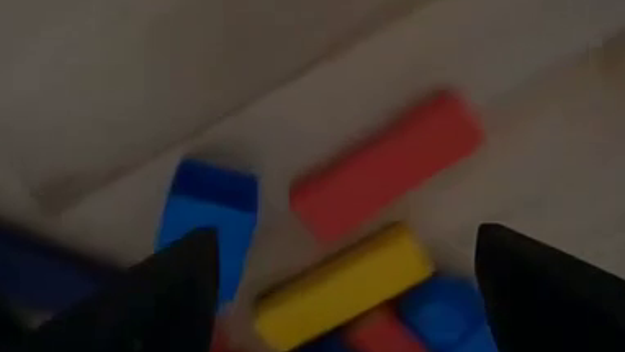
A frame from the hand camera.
How far apart are the surface at x=94, y=84 and the surface at x=277, y=295 in real space, point to point (millimetres)? Tell me briefly.
Answer: roughly 113 mm
Is the surface at x=94, y=84 more distant from the camera than 86 mm?
Answer: Yes.
What's the as-the-crow-flies distance from the surface at x=229, y=208 to the surface at x=174, y=105 (millimetres)? Tell me briefly.
Answer: approx 48 mm
Based on this photo, what's the distance between the surface at x=169, y=279 and the surface at x=77, y=38 (millimetres)? Tell me briefly.
Answer: ~142 mm
which one is more distant the surface at x=372, y=233 or the surface at x=229, y=208
Answer in a sentence.
Answer: The surface at x=372, y=233 is further away.
Find the distance between the surface at x=174, y=105 and the camera. (Unit: millimetres) Tell me briefly.
Answer: 200 mm or so.
